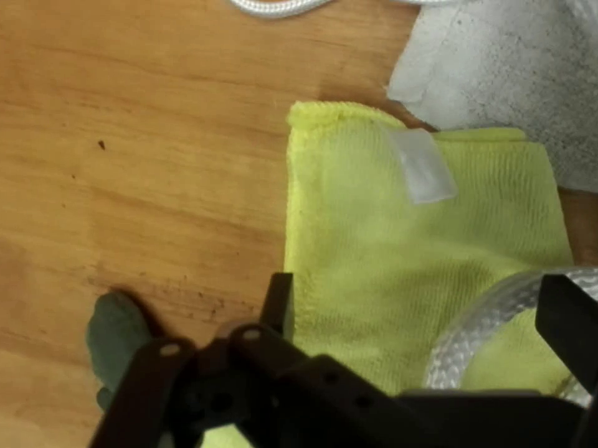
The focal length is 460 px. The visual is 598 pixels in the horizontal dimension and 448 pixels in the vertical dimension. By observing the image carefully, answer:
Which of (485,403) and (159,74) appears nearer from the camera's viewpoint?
(485,403)

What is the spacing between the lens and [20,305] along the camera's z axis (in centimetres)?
30.4

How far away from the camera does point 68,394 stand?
1.065 ft

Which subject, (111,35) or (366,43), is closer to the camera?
(366,43)

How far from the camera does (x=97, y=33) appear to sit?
217 millimetres

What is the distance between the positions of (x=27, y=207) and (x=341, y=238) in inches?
7.46

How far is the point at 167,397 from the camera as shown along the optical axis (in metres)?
0.094

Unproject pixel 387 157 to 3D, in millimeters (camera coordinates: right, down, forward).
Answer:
(35, -26, 177)

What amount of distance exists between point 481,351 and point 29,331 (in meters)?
0.281

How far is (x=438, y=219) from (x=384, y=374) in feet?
0.245

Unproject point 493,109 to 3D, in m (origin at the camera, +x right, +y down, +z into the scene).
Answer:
(0.076, -0.045, 0.175)

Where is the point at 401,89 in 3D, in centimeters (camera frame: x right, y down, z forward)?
(4.2, -5.4, 18.3)

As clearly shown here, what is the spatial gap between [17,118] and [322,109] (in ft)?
0.558

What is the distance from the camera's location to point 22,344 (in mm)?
319

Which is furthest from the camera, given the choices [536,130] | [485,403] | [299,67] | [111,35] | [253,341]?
[111,35]

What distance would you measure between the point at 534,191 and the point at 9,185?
27.1cm

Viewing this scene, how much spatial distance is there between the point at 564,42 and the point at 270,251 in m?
0.155

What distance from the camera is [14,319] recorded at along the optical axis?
31.1 cm

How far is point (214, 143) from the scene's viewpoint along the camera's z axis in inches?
8.68

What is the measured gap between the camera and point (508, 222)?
0.178 metres

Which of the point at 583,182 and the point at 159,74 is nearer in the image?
the point at 583,182

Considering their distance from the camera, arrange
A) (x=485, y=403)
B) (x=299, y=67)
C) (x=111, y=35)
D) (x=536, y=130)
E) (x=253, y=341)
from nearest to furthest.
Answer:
(x=485, y=403), (x=253, y=341), (x=536, y=130), (x=299, y=67), (x=111, y=35)

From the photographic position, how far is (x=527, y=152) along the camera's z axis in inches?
6.74
